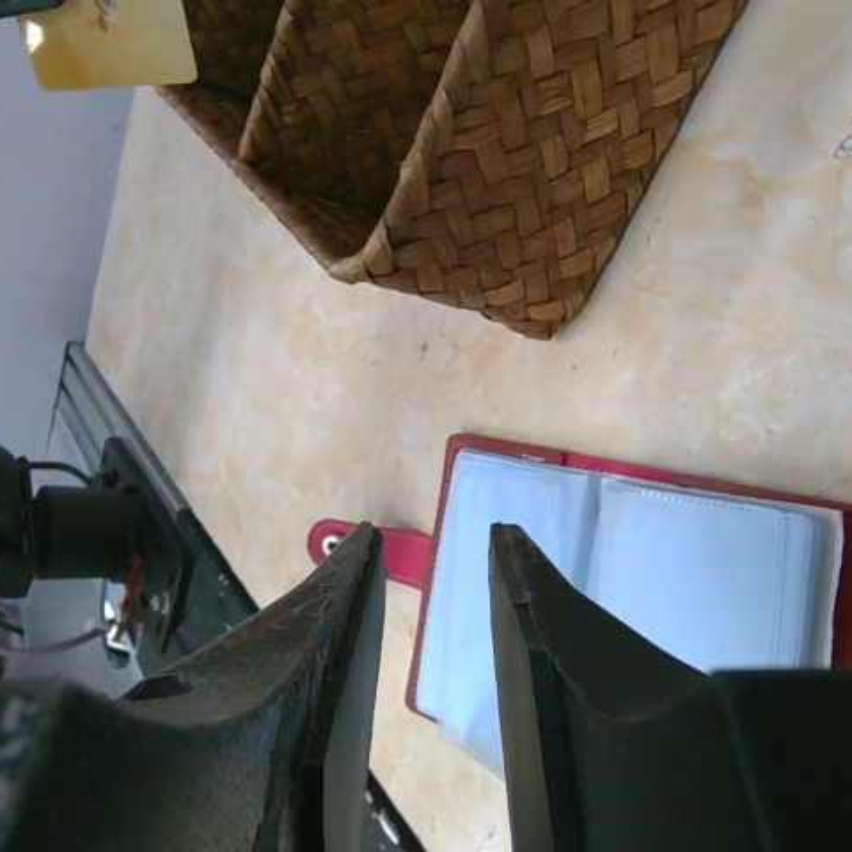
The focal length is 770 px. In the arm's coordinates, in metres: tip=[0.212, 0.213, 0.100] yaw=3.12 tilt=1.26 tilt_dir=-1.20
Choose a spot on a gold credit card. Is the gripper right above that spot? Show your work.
Gold credit card: pixel (107, 43)
Going straight down, the gripper lands at: (674, 551)
Error right in the picture ~ -0.128 m
Error up in the picture ~ 0.167 m
Picture right, in the arm's axes = (cos(yaw), sin(yaw)) = (cos(3.12), sin(3.12)) = (-1.000, 0.022)
Picture up, in the arm's axes = (-sin(yaw), cos(yaw)) = (-0.022, -1.000)
Move = error right * picture right + error up * picture up = -0.128 * (-1.000, 0.022) + 0.167 * (-0.022, -1.000) = (0.124, -0.170) m
Target = tip + move = (0.212, 0.213) + (0.124, -0.170) = (0.336, 0.043) m
Length of the move = sqrt(0.124**2 + (-0.170)**2) = 0.210 m
Lined up (within 0.02 m)? 0.210 >= 0.02, so no
